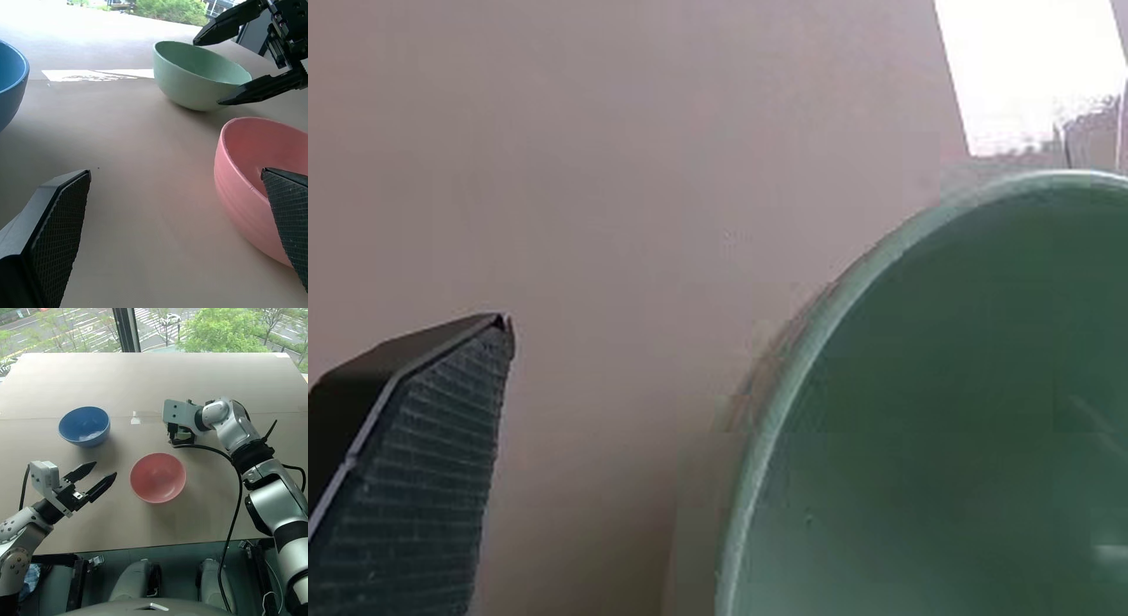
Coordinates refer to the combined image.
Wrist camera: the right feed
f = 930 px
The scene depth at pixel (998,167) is 210 mm.
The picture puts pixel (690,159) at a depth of 173 mm.
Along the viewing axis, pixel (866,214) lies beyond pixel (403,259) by 44 mm.
